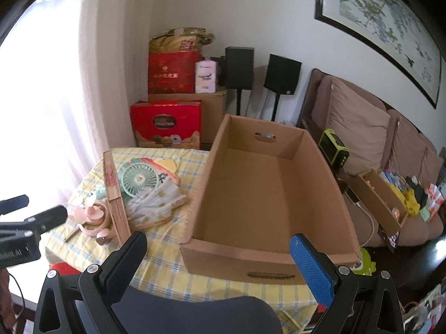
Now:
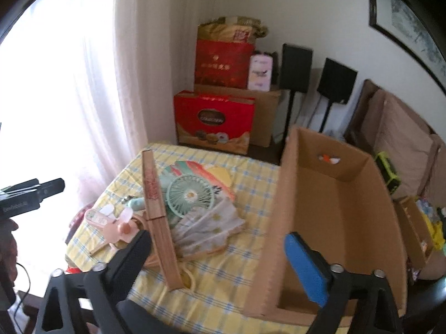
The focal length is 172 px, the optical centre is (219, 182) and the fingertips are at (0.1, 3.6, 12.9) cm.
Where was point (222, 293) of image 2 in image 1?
[169, 255]
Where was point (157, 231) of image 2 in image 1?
[115, 209]
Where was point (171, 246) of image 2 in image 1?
[125, 219]
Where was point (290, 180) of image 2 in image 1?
[213, 155]
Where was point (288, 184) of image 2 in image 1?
[211, 158]
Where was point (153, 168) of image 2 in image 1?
[111, 164]
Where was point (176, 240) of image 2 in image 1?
[130, 214]
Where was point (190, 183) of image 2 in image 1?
[139, 170]
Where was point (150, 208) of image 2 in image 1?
[109, 193]
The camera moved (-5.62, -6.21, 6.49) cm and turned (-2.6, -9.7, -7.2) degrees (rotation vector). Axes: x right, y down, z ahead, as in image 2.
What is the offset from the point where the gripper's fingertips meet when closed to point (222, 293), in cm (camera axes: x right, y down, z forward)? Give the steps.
Same point in image 1: (169, 255)
Lens distortion: too large to triangulate
Estimated depth ≈ 21.3 cm
Right of the camera ≈ 0.4 cm
Down from the camera ≈ 16.3 cm
Offset = (right, down, depth) - fingertips = (0.4, 16.3, 21.3) - (0.1, 3.6, 12.9) = (0.3, 12.7, 8.4) cm
Between the fingers? no
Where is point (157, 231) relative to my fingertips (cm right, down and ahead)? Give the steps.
Same point in image 1: (115, 209)
Lens distortion: large, but it has little effect on this depth
With the camera's turn undone = (115, 209) rotated by (2.6, 9.7, 7.2) degrees = (150, 189)
Parallax in y = 189 - 231 = -42 px
Pixels from centre = 189 - 182 = 7 px
Depth = (focal length × move down - pixels from centre × move ahead) / parallax = (172 × (-6.21) - 7 × 6.49) / (-42) = (-1068.12 - 45.43) / (-42) = -1113.55 / (-42) = 26.5 cm
Right of the camera ≈ -10.2 cm
Down from the camera ≈ 8.1 cm
Offset = (right, down, depth) - fingertips = (-10.2, 8.1, 26.5) - (0.1, 3.6, 12.9) = (-10.3, 4.5, 13.6) cm
Between the fingers? no
